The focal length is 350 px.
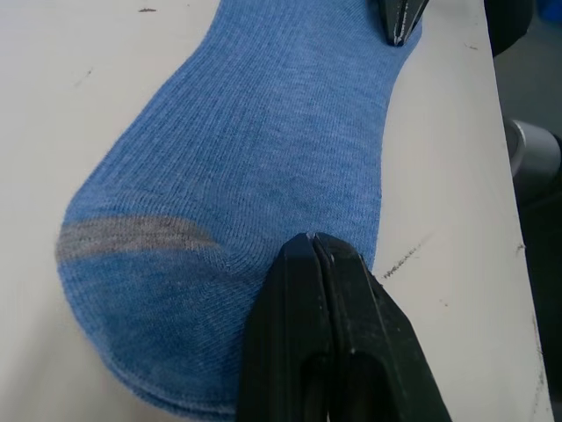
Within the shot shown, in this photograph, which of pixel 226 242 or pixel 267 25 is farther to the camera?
pixel 267 25

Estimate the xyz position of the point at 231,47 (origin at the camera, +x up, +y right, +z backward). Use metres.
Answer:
(0.063, -0.017, -0.134)

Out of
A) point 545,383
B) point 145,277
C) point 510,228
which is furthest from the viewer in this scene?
point 510,228

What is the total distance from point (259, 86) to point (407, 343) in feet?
0.320

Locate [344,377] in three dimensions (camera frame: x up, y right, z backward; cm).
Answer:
(-2.8, 1.1, -5.8)

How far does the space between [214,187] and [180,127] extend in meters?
0.025

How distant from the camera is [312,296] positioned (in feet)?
0.212

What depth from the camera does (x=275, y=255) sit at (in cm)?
9.2

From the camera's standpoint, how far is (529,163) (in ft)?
0.926

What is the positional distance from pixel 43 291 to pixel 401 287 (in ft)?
0.323

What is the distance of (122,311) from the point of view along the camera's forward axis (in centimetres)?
7.3

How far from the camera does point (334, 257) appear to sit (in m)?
0.076

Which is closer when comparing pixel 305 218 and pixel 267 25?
pixel 305 218

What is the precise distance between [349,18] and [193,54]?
75 millimetres

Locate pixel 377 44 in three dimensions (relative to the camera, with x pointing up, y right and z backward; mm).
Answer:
(74, 45, -154)

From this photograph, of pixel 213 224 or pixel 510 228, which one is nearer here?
pixel 213 224

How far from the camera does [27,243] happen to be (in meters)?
0.093

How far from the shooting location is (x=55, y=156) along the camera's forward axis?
109 millimetres

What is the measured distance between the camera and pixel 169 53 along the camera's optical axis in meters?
0.139

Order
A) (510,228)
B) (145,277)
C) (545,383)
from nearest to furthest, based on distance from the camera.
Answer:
1. (145,277)
2. (545,383)
3. (510,228)

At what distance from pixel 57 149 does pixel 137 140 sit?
0.031 meters

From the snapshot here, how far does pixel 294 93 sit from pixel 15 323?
0.107m

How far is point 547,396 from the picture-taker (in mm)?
97
